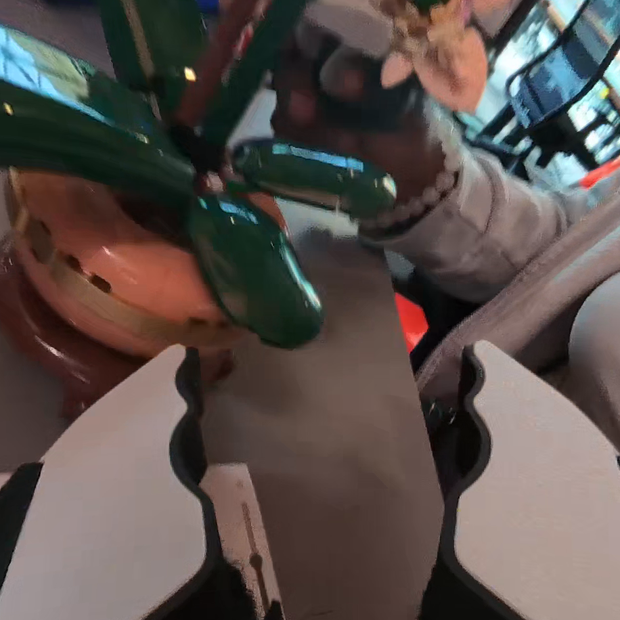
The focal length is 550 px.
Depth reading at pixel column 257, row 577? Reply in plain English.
About 177 millimetres from the camera.
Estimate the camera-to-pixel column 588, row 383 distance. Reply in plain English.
Maybe 309 millimetres.
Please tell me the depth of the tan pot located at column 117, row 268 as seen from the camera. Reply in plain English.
I'd say 136 millimetres.
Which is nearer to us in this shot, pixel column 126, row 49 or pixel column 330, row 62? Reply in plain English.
It's pixel column 126, row 49.
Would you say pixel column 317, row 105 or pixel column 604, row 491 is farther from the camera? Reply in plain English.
Pixel column 317, row 105, by depth.
